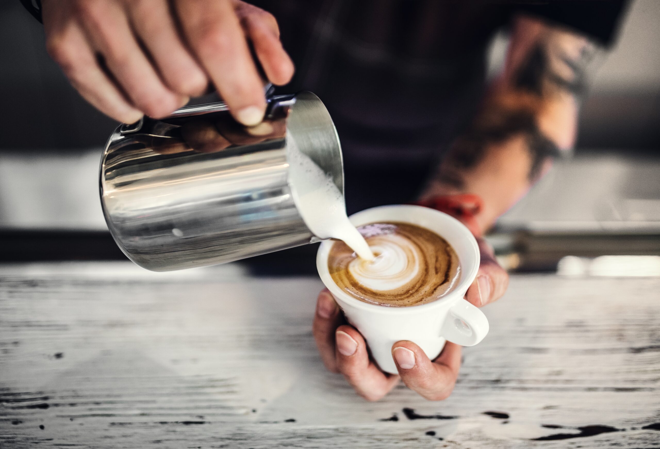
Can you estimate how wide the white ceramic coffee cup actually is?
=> 89 mm
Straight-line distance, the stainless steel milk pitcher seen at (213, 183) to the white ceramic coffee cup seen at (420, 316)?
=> 121 mm
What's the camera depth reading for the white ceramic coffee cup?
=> 264 mm
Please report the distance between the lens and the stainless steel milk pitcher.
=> 231 mm
